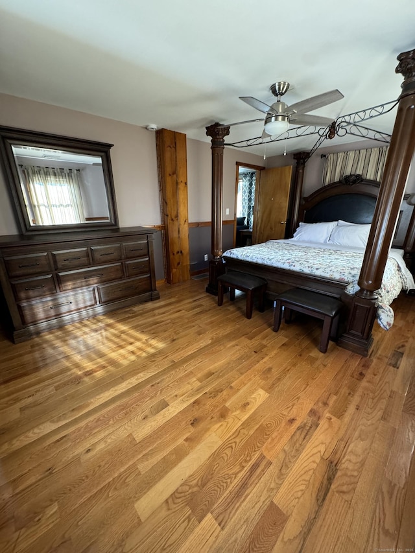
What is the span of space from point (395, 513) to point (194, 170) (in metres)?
4.16

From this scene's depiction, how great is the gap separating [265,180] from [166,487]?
4984 mm

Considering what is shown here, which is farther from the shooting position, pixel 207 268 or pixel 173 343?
pixel 207 268

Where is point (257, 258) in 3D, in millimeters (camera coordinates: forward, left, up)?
(2812, -644, 233)

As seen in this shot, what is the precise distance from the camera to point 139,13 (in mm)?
1336

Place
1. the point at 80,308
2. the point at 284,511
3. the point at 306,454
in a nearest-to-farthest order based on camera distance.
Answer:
1. the point at 284,511
2. the point at 306,454
3. the point at 80,308

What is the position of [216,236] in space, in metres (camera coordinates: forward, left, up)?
(3.21, -0.14, 0.58)

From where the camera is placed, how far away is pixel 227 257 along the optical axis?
3146 mm

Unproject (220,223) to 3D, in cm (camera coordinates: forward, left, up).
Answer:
(320, -19, 77)

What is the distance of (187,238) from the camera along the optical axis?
3.84 meters

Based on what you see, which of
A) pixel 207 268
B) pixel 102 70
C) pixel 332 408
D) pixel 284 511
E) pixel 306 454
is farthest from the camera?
pixel 207 268

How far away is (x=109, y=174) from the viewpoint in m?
2.86

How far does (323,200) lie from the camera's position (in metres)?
4.11

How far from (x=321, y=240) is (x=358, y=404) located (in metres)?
2.80

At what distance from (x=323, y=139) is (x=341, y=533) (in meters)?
4.44

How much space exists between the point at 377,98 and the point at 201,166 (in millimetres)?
2441

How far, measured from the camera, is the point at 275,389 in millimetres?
1647

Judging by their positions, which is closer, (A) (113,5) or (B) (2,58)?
(A) (113,5)

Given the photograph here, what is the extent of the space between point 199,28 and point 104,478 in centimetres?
272

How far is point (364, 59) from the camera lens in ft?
5.62

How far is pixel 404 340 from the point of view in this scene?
220 cm

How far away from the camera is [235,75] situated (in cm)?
193

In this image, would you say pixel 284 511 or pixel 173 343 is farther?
pixel 173 343
